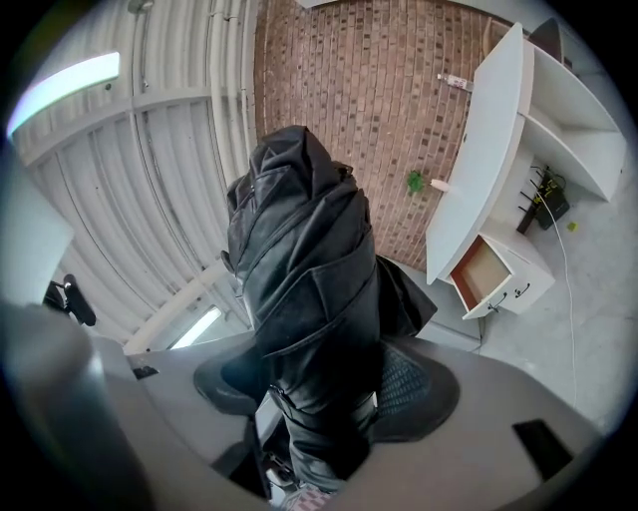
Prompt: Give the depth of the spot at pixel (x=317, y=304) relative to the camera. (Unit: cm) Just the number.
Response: 6.9

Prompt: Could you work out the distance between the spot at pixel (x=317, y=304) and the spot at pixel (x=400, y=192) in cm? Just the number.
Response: 124.0

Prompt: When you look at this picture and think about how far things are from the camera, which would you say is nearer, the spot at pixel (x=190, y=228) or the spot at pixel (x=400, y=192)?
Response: spot at pixel (x=400, y=192)

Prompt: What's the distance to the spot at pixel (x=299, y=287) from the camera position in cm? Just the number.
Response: 6.8

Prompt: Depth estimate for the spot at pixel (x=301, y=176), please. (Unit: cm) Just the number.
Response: 6.8

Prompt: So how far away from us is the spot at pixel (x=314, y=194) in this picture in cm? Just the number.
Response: 6.8

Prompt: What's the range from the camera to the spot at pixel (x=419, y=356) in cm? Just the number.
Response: 6.0

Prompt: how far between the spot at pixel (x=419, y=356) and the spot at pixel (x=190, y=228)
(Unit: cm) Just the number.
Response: 204.1

